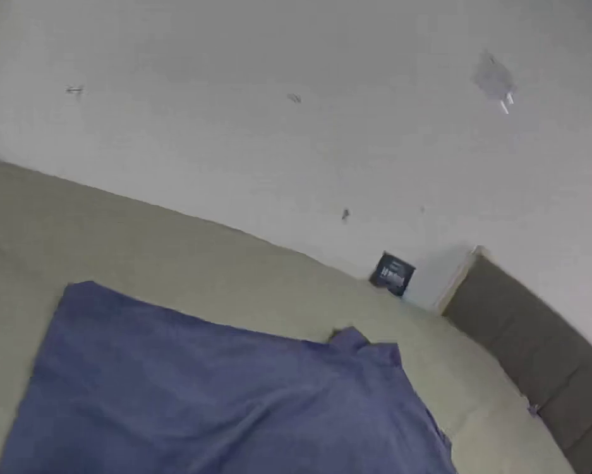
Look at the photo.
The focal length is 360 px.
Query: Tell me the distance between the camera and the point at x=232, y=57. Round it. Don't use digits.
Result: Forty inches
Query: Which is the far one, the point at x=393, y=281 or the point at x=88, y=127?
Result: The point at x=393, y=281
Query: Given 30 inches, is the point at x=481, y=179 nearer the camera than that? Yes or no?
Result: No
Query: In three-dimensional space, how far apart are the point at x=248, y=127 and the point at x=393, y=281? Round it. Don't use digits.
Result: Thirty-two inches
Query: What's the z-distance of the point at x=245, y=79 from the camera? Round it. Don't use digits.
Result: Forty-two inches
